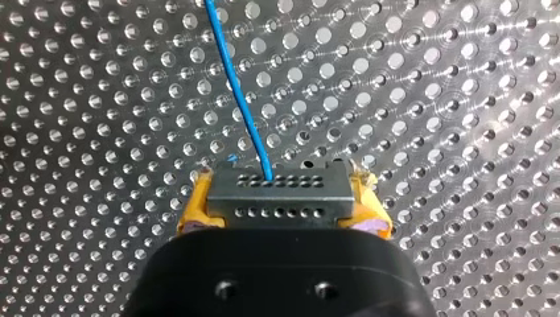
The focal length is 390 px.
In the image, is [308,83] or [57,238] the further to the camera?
[57,238]

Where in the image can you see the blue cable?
(241, 99)

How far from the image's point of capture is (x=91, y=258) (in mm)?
321

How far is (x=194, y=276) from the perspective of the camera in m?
0.075

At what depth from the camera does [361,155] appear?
253 millimetres

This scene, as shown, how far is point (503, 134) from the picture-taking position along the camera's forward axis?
0.234 meters

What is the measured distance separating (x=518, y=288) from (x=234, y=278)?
0.863 ft

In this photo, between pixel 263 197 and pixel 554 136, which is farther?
pixel 554 136

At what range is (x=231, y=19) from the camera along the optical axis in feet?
0.784

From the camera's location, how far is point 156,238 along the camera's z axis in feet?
0.994

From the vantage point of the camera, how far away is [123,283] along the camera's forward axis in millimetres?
323

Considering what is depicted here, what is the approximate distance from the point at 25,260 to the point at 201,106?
0.702 feet

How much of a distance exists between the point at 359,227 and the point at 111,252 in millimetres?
257

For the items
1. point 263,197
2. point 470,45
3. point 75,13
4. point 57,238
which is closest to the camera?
point 263,197

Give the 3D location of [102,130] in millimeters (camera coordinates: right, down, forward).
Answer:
(-125, -23, 282)

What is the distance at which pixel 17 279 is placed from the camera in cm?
34.4

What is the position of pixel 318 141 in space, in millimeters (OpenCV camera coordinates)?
(26, -14, 255)
